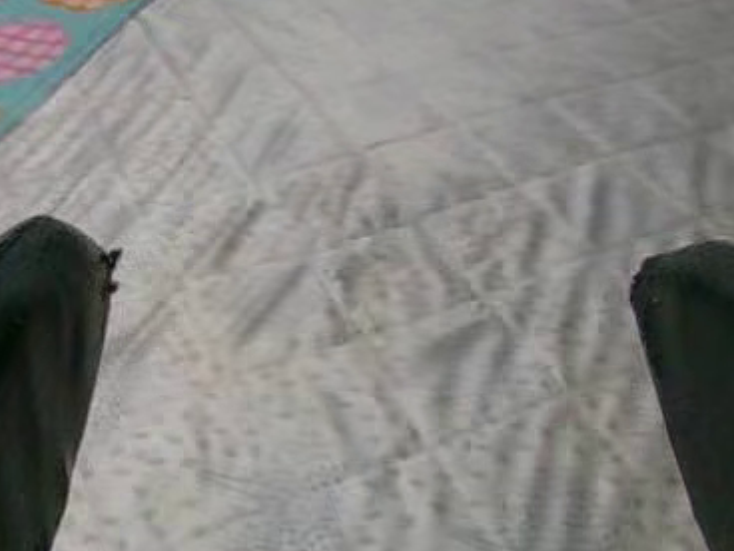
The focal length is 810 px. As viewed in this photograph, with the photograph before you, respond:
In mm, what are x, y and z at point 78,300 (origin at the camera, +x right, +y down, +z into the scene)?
(-32, 3, 89)

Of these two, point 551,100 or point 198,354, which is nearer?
point 198,354

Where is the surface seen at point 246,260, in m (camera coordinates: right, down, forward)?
(-0.090, -0.011, 0.601)

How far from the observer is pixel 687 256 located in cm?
9.8

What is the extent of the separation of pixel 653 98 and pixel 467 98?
0.17 meters

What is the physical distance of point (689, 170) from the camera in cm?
67.7

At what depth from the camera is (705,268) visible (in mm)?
92

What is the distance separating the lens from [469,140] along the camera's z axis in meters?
0.71

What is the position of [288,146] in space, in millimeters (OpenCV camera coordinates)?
(-69, -112, 701)

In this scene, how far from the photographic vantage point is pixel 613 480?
0.47m

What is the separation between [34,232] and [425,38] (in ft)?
2.59

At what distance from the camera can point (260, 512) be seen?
45.7cm

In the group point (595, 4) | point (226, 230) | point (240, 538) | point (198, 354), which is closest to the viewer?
point (240, 538)

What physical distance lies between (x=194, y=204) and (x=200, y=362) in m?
0.16

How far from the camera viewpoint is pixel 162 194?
2.157ft

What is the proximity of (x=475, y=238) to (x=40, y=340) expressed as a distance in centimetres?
55.3

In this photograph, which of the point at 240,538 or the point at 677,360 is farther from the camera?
the point at 240,538

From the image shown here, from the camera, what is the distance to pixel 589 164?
0.68 metres

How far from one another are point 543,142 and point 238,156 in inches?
10.36

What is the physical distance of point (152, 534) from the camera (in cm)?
44.7

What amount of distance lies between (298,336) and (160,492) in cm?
13.8

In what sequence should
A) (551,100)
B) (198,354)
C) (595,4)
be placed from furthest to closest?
(595,4) > (551,100) > (198,354)

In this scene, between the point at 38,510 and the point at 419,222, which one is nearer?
the point at 38,510
